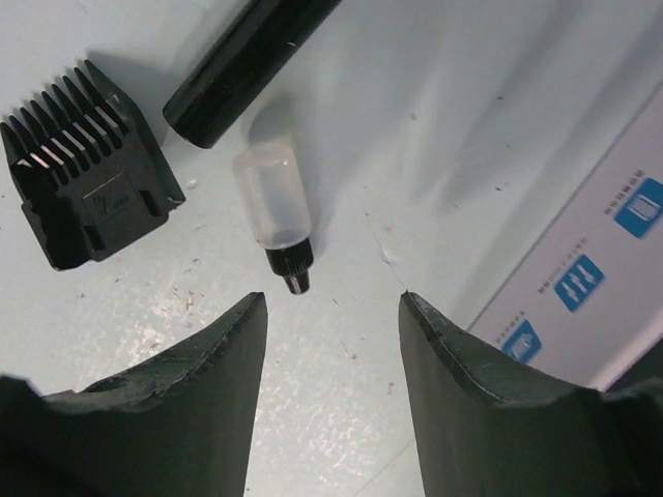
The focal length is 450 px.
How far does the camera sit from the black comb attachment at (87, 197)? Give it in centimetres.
I'd say 14.5 cm.

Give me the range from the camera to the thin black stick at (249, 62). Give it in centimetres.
Roughly 12.4 cm.

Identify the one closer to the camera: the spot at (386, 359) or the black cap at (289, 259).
The closer one is the black cap at (289, 259).

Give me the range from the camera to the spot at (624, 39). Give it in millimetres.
About 136 mm.

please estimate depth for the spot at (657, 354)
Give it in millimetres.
129 mm from the camera.

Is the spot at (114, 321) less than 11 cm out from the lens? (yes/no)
no

